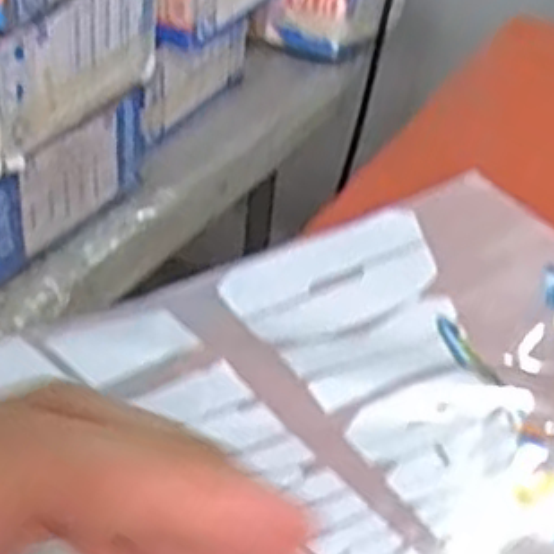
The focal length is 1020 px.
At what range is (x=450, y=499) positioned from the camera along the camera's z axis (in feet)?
1.040

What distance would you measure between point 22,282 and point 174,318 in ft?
0.907

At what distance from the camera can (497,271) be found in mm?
421

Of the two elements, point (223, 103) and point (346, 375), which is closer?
point (346, 375)

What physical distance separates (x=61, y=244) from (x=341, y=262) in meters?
0.292

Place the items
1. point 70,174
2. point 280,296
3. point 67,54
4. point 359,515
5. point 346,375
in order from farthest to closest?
point 70,174 > point 67,54 > point 280,296 > point 346,375 > point 359,515

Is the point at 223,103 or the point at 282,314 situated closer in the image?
the point at 282,314

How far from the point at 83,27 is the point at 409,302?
28.9 centimetres

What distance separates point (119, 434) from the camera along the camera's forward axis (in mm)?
144

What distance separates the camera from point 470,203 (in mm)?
461

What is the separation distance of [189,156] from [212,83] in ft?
0.274

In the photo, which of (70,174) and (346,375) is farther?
(70,174)

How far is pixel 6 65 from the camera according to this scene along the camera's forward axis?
0.543 metres

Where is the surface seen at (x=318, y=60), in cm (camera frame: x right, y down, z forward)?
(3.5, -18.5, 91.8)

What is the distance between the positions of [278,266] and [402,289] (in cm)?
5.0

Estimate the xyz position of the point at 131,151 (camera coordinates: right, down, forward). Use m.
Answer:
(-0.100, -0.085, 0.713)

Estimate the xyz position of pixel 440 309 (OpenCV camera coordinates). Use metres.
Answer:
(0.063, 0.013, 0.401)

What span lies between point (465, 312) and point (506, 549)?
4.74 inches

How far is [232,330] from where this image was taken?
379 millimetres

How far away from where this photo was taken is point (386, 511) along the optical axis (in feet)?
1.018

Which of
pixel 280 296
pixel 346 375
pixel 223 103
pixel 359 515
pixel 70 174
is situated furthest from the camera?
pixel 223 103

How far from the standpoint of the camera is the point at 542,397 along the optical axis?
1.193ft

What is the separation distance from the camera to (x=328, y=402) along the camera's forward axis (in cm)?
35.0
